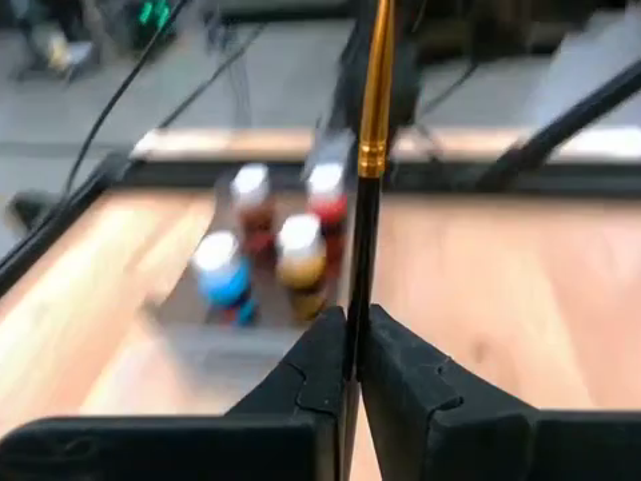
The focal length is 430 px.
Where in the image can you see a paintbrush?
(375,94)

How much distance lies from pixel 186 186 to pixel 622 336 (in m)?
0.497

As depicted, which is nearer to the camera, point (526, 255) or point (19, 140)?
point (526, 255)

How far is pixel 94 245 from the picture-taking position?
19.48 inches

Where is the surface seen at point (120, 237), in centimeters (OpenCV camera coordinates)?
(-23.7, -0.4, 50.5)

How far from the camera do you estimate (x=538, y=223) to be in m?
0.464

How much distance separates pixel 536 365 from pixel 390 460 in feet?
0.988

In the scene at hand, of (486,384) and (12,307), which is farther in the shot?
(12,307)

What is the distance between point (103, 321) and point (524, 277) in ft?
1.303

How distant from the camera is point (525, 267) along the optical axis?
1.363 ft

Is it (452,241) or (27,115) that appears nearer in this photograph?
(452,241)

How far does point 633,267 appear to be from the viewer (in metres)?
0.404

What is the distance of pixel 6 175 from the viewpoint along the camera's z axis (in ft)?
8.278

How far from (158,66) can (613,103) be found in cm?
402.3

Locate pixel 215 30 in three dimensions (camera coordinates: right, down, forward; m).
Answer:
(-0.241, -0.482, 0.984)

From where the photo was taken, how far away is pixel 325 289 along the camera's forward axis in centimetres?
32.3

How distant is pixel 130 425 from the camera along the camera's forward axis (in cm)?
3.4

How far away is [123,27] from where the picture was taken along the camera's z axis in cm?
399.8
